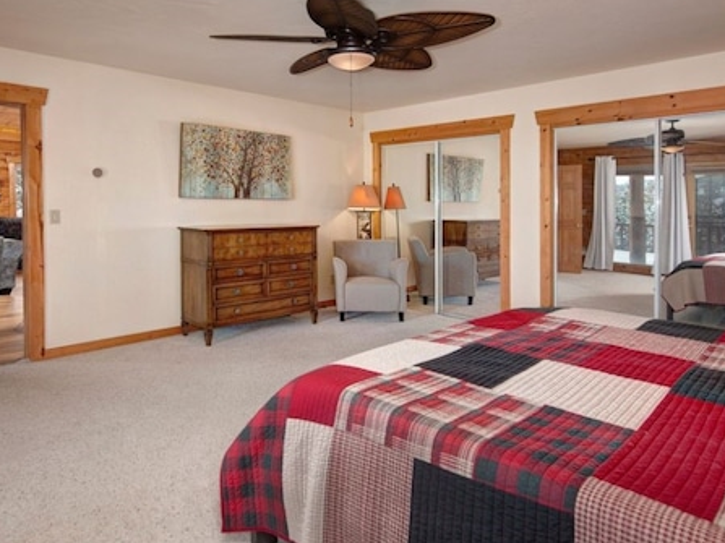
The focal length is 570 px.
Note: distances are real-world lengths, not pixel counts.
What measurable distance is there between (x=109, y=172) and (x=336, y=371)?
3.79 m

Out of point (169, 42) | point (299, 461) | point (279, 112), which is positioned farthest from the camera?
point (279, 112)

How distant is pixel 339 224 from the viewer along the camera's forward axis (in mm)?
6974

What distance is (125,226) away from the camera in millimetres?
4931

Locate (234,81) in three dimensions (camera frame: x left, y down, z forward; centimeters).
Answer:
(120, -177, 529)

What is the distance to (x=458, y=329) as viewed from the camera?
245cm

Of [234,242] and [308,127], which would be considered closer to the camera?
[234,242]

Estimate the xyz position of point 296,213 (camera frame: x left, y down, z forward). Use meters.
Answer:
(0.76, -0.66, 6.43)

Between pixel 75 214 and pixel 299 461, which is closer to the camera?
pixel 299 461

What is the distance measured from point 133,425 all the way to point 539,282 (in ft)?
13.4

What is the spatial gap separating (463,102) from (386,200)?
1.46m

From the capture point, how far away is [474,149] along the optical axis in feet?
21.0

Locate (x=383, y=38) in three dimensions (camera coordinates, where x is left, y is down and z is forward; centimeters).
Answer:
(-10, -118, 291)

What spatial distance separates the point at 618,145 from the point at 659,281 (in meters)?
1.30

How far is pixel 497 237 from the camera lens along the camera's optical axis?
20.6 ft

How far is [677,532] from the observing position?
106 centimetres

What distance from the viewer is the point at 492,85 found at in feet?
18.5

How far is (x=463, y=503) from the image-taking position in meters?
1.35

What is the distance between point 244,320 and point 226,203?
1.27 metres

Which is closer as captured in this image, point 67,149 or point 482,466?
point 482,466

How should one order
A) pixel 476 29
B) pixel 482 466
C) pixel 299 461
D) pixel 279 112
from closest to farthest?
pixel 482 466
pixel 299 461
pixel 476 29
pixel 279 112

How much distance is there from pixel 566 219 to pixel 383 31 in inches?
149

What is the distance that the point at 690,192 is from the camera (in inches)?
200
